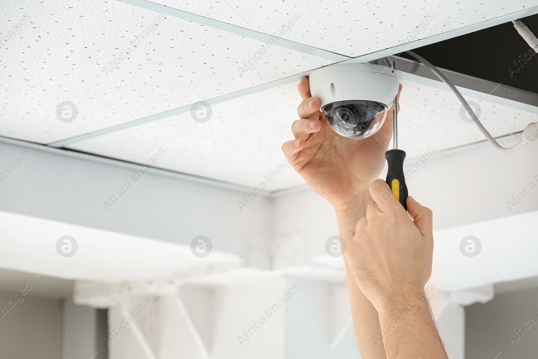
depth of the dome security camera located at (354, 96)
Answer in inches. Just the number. 42
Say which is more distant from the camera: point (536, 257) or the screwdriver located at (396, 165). point (536, 257)
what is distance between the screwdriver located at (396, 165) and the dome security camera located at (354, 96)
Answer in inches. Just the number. 4
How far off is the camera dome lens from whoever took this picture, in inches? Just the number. 43
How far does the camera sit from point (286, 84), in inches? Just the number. 45
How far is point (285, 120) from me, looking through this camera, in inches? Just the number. 51
